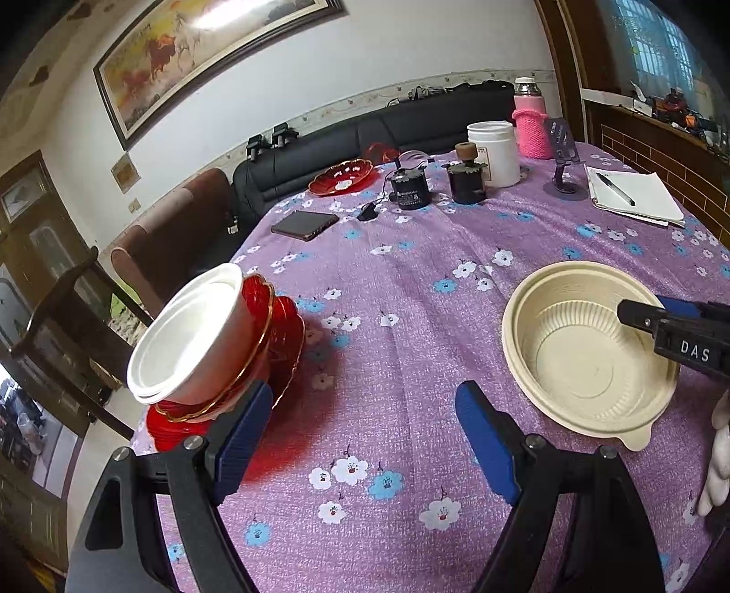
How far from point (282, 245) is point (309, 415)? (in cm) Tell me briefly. Somewhere around 35.0 centimeters.
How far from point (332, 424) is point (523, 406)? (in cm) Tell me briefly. Somewhere around 14.6 centimeters.
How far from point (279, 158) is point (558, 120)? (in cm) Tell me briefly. Somewhere around 143.1 centimeters.
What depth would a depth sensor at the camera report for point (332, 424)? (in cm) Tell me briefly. About 20.9 centimeters from the camera.
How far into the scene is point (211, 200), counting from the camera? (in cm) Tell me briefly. It's 143.8 centimeters away.
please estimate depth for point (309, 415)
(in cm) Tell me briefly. About 22.0 centimeters.
